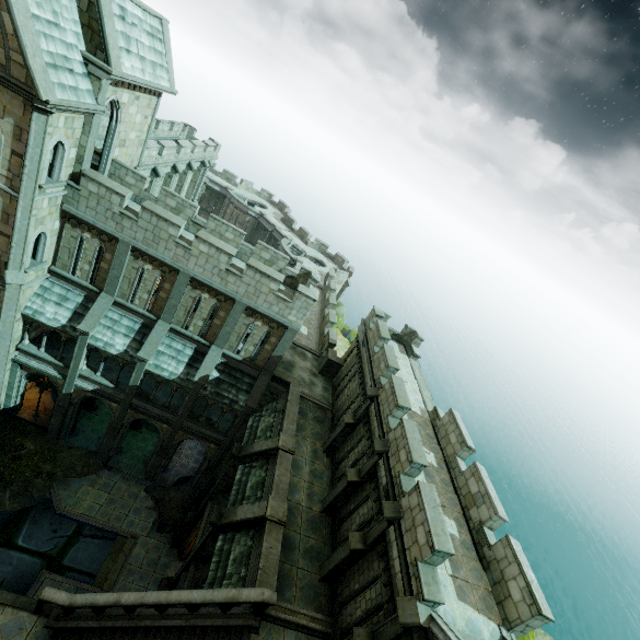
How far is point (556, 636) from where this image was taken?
1987 inches

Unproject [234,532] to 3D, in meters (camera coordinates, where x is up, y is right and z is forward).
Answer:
(-8.74, -3.51, 14.24)

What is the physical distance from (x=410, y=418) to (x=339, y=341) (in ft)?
117

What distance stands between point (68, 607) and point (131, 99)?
71.9ft

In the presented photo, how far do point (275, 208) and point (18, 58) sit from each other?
46.4m

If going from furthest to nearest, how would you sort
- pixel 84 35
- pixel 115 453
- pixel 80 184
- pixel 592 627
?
pixel 592 627 > pixel 115 453 > pixel 80 184 > pixel 84 35

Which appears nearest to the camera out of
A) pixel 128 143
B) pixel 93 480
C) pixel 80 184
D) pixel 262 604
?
pixel 262 604

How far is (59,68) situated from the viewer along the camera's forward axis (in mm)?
13201

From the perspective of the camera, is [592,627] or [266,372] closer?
[266,372]

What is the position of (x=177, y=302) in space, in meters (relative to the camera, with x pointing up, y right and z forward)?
(0.94, -7.71, 18.95)

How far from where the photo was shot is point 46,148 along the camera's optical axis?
46.8 ft

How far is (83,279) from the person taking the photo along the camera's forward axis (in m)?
18.8

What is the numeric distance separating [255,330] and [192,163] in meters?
18.7

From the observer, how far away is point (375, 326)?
22013 mm

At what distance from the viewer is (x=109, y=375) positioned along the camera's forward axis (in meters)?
20.6

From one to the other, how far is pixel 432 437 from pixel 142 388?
55.1 ft

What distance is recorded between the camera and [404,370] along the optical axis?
847 inches

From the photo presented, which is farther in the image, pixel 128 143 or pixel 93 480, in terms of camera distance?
pixel 93 480

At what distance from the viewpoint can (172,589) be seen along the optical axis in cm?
1644

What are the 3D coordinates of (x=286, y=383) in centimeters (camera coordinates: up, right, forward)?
(-393, -209, 2150)

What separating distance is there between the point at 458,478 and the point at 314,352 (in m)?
14.2

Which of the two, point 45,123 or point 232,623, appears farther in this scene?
point 45,123

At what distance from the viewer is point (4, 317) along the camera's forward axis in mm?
16744
